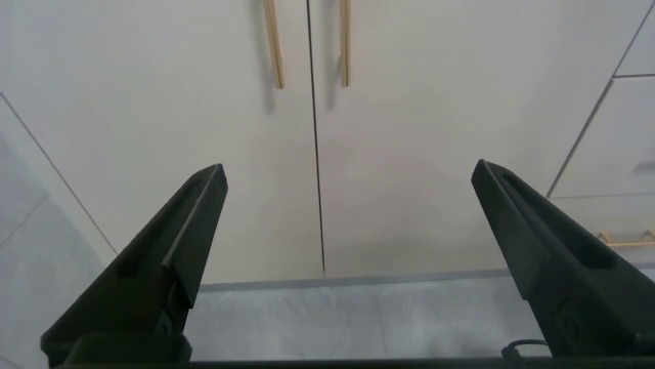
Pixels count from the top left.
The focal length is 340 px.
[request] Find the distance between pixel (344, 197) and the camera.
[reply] Approximately 21 inches.
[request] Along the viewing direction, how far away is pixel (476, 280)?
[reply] Maybe 32 inches.
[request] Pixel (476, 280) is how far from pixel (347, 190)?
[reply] Roughly 19 inches in a straight line.
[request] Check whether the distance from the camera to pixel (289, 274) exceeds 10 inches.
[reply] Yes.
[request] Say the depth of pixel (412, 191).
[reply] Its depth is about 21 inches.
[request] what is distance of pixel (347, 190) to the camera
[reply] 21 inches, roughly.
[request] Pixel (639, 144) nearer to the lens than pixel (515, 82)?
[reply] No.
